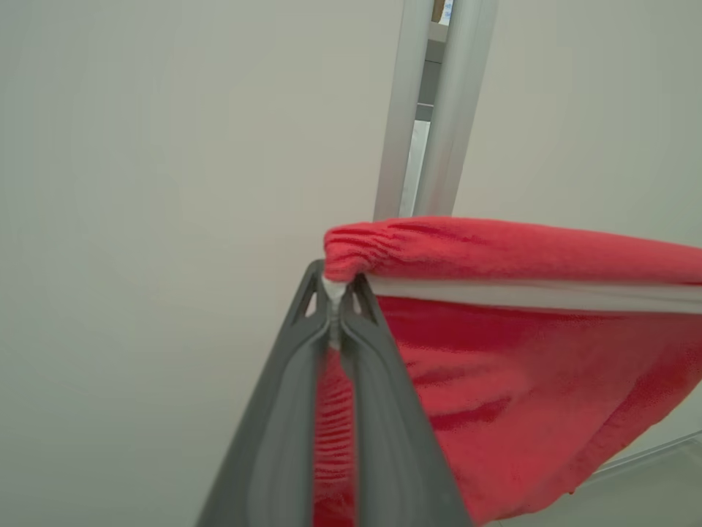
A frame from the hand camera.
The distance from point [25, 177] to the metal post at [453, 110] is 372 millimetres.
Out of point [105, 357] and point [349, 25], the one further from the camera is point [105, 357].
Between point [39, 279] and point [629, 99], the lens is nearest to point [39, 279].
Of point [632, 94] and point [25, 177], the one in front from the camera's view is point [25, 177].
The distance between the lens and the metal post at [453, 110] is 336 millimetres.
